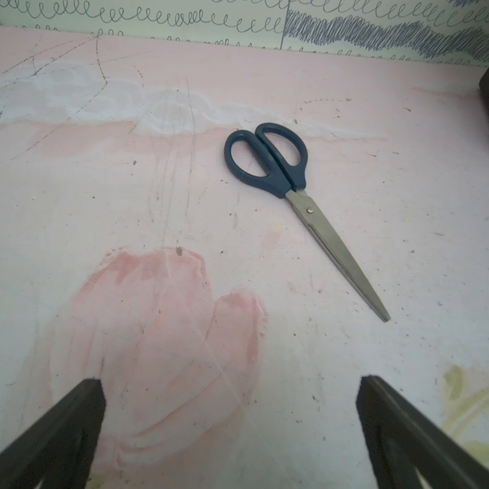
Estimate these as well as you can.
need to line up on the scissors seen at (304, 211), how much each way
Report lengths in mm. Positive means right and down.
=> (53, -15)
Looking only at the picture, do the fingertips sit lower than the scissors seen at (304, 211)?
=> yes
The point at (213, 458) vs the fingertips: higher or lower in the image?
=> lower
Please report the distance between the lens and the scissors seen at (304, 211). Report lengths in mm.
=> 197
